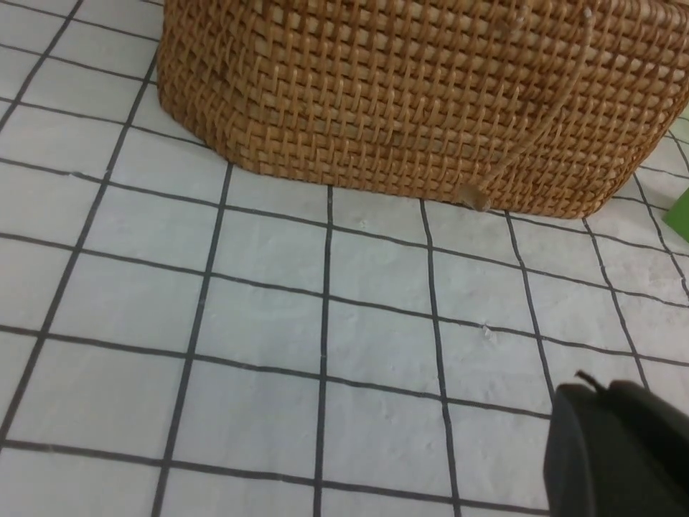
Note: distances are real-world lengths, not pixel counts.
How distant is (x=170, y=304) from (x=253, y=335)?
3.3 centimetres

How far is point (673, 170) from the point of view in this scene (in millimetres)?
419

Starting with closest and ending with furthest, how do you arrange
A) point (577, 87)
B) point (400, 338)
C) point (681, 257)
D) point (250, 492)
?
point (250, 492), point (400, 338), point (577, 87), point (681, 257)

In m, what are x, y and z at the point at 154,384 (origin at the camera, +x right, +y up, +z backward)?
(-0.063, -0.042, -0.217)

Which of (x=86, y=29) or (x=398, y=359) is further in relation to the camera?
(x=86, y=29)

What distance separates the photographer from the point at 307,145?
0.29 meters

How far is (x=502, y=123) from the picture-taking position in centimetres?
29.5

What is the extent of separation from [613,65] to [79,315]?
0.24 meters

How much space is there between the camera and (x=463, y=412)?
9.68 inches

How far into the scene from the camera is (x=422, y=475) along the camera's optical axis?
223 millimetres

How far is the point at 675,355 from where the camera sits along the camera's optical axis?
0.989 feet

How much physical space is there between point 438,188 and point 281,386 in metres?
0.14

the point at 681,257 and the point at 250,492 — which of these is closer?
the point at 250,492

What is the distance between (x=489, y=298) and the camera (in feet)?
0.96

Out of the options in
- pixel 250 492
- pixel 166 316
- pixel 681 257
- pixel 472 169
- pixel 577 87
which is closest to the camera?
pixel 250 492

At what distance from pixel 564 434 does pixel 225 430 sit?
0.439 feet

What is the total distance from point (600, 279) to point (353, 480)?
17.8 cm

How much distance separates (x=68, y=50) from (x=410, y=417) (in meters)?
0.24

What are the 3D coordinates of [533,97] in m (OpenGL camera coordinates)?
(0.083, 0.071, -0.286)

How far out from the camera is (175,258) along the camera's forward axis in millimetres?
255

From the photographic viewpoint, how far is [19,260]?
0.23m

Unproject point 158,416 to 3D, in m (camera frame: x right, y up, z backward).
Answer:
(-0.060, -0.051, -0.209)
